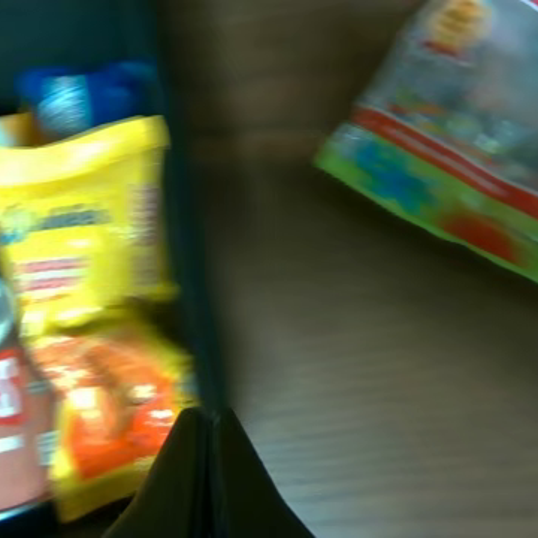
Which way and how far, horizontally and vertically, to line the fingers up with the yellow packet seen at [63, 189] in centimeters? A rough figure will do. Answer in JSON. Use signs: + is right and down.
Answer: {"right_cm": -4, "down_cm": -3}
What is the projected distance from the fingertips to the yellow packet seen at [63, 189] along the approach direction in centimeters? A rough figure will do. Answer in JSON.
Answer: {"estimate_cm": 8}
